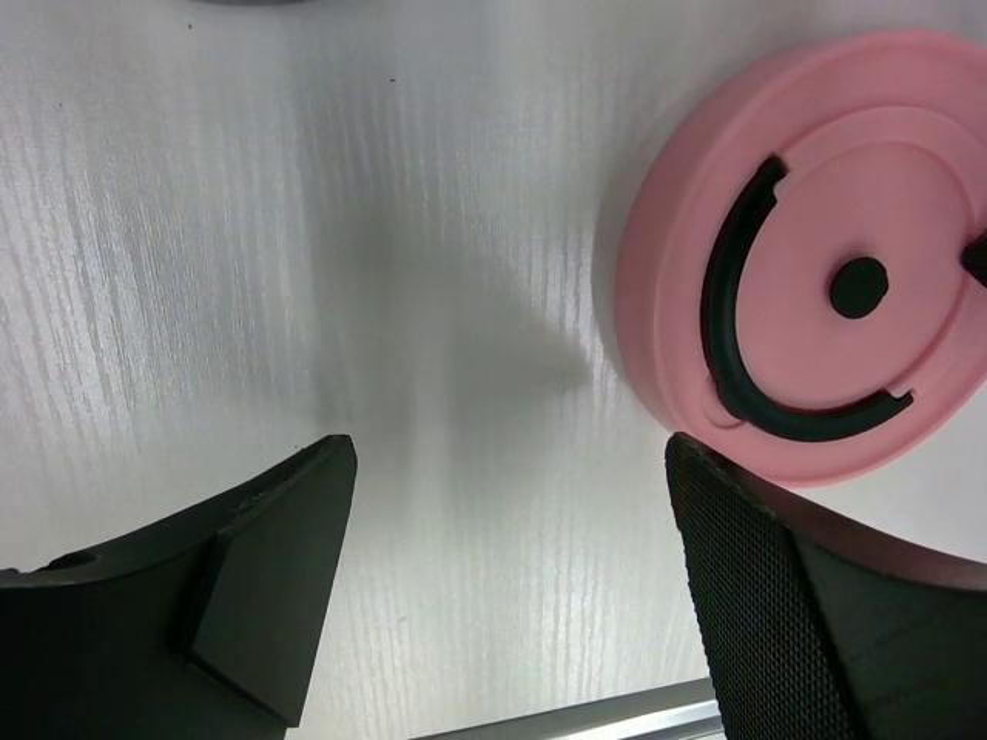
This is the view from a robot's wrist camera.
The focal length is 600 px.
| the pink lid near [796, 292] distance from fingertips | 9 cm |
